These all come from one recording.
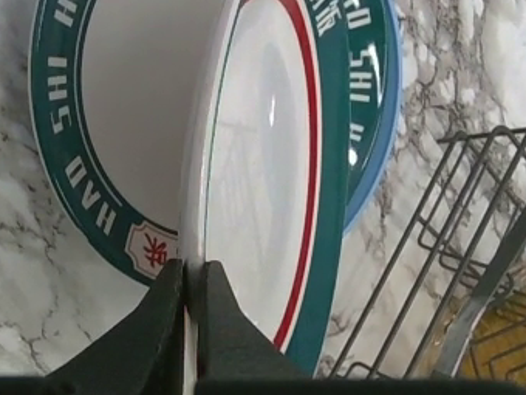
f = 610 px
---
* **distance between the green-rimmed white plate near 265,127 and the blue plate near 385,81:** 5.7 inches
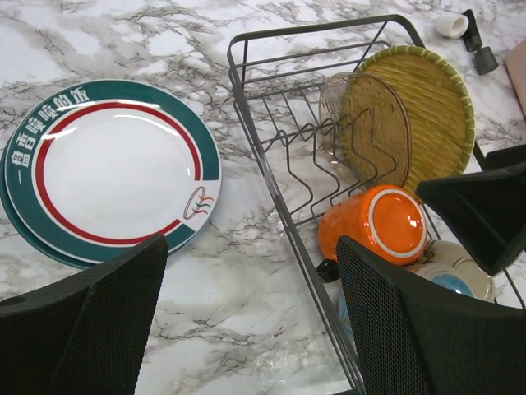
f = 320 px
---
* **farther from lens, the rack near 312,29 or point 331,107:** point 331,107
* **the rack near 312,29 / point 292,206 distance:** 8.1 inches
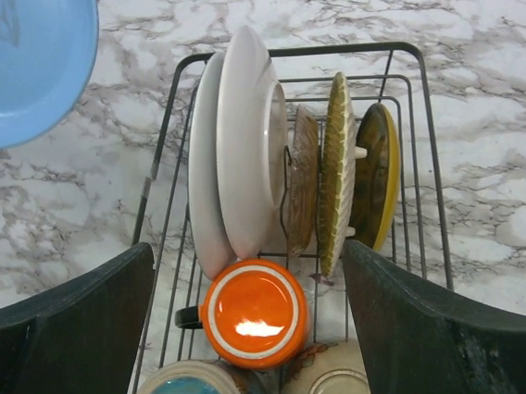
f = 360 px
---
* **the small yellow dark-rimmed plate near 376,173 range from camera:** 11.1 inches
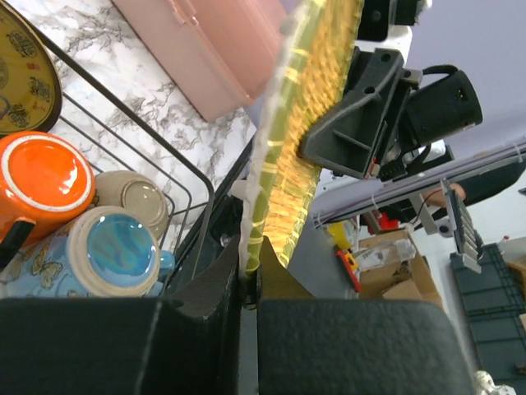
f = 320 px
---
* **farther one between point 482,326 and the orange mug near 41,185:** point 482,326
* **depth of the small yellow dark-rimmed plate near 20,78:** 11.5 inches
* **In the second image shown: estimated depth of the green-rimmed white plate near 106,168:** 13.2 inches
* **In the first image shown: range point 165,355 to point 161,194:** 6.9 inches
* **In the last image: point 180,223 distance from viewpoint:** 20.6 inches
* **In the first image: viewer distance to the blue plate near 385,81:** 13.2 inches
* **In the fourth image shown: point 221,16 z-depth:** 20.8 inches
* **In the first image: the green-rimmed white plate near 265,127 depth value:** 8.4 inches
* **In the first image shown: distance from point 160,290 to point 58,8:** 5.3 inches
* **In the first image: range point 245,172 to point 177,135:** 2.4 inches
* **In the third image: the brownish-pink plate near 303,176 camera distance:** 11.4 inches
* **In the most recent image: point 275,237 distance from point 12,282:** 9.7 inches
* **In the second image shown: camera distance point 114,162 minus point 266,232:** -2.1 inches
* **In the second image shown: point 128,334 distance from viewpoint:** 4.3 inches
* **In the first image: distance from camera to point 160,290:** 4.7 inches
